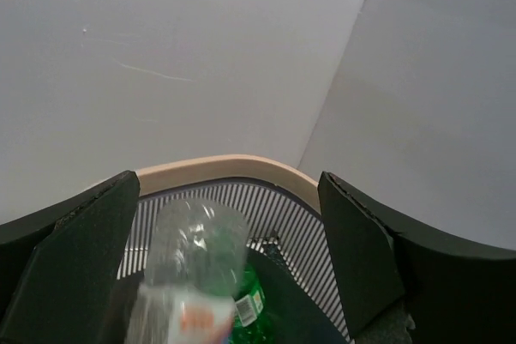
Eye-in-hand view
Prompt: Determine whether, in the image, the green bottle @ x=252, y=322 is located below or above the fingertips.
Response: Below.

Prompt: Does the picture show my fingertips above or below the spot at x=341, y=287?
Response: Above.

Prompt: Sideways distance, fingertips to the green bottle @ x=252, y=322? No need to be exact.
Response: 2 centimetres right.

